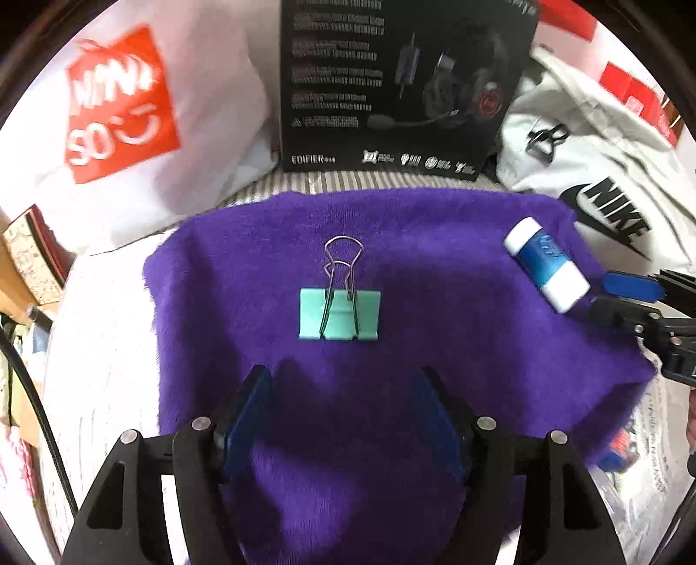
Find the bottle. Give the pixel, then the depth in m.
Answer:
(545, 266), 0.157 m

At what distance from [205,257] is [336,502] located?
15.1 cm

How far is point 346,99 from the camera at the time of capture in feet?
0.55

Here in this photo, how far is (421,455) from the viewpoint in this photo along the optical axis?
116 millimetres

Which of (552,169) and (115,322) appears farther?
(552,169)

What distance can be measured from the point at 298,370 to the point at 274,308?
0.128 ft

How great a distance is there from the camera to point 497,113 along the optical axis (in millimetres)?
176

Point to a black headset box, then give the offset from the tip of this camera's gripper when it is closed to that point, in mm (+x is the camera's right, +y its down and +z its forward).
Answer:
[404, 83], offset (48, -210, 26)

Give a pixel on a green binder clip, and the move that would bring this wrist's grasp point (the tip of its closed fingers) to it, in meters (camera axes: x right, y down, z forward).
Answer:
(339, 313), offset (-0.002, -0.029, 0.008)

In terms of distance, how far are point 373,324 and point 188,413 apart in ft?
0.34

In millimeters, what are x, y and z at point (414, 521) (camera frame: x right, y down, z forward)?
(35, 111, 97)

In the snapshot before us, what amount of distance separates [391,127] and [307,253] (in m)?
0.14

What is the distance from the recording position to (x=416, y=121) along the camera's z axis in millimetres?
190

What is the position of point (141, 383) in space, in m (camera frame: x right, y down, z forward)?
(-0.125, 0.050, 0.124)

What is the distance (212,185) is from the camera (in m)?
0.17

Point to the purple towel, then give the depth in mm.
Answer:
[435,261], 178 mm

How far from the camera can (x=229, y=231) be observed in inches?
5.75

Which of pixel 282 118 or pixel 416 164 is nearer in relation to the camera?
pixel 282 118

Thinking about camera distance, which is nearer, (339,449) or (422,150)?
(339,449)

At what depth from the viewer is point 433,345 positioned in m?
0.15

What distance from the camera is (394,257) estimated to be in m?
0.18
